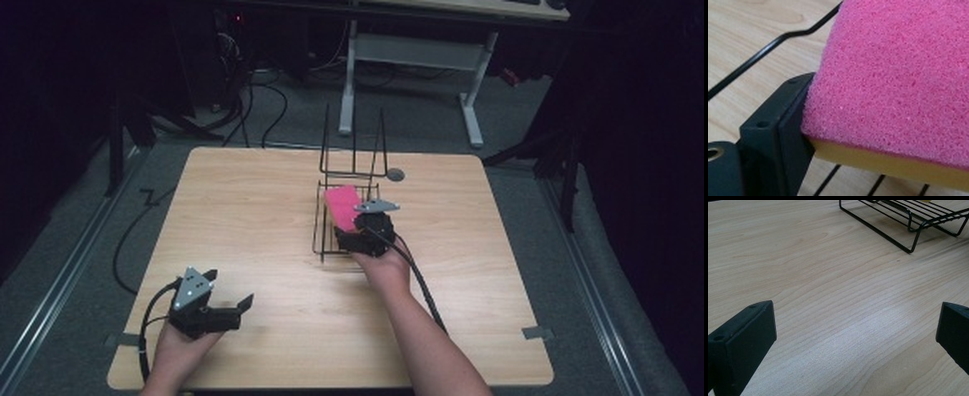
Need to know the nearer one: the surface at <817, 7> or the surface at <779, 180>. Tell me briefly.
Looks like the surface at <779, 180>.

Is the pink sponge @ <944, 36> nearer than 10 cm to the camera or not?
Yep.

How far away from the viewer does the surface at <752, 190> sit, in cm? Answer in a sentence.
The depth is 7.3 cm.

